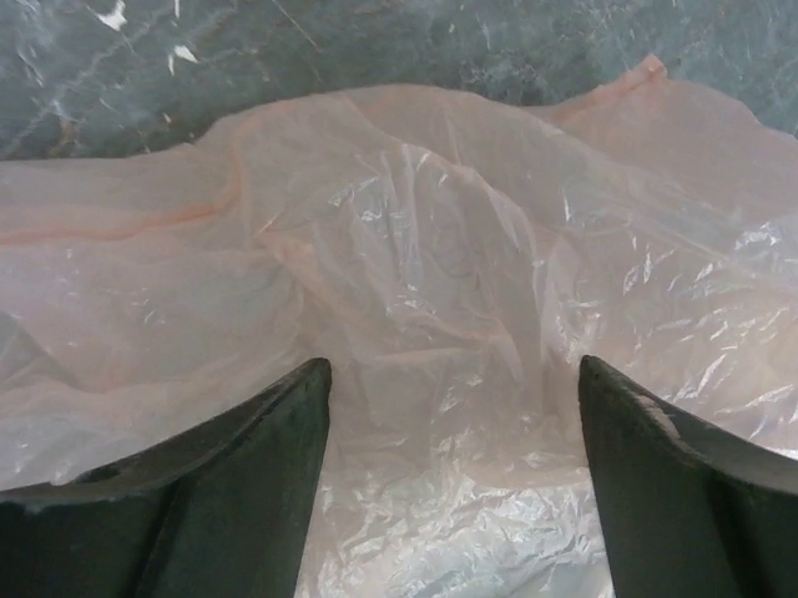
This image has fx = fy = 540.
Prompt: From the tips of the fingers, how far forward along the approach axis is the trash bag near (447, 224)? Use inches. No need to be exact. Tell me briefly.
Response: Looks like 2in.

